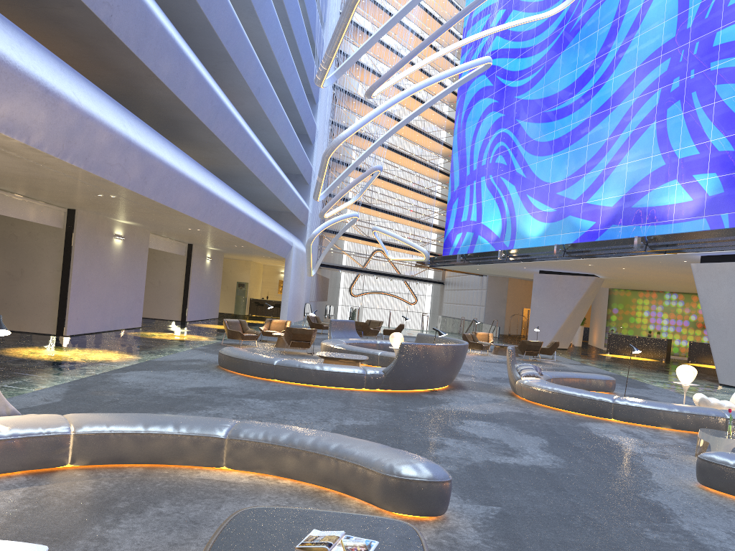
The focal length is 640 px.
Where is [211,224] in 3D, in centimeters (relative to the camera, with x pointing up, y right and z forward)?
(212, -453, 1847)

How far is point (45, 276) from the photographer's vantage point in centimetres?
1714

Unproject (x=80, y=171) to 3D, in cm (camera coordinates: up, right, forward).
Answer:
(212, -485, 1077)

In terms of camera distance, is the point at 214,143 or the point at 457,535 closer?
the point at 457,535

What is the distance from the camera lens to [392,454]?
5544 mm

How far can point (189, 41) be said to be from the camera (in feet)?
64.7

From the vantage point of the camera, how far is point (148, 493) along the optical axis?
206 inches

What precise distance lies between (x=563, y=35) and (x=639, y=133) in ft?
28.6

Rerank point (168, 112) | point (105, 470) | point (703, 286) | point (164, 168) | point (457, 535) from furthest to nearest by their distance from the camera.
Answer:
1. point (703, 286)
2. point (168, 112)
3. point (164, 168)
4. point (105, 470)
5. point (457, 535)

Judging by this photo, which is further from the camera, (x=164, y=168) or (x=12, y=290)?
(x=12, y=290)

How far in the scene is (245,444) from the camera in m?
5.94

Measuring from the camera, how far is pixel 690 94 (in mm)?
22387

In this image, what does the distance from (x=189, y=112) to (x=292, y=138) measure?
12.1 metres

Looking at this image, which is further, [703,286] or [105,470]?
[703,286]

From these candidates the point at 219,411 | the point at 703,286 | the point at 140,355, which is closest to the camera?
the point at 219,411

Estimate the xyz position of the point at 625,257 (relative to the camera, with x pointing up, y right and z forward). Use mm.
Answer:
(1545, 9955, 24544)

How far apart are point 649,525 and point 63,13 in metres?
13.1

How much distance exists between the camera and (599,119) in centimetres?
2734

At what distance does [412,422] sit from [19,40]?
294 inches

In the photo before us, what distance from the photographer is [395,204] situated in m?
53.5

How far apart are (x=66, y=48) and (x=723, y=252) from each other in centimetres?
1953

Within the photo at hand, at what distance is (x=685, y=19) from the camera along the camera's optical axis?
75.4 feet

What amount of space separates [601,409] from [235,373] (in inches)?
276
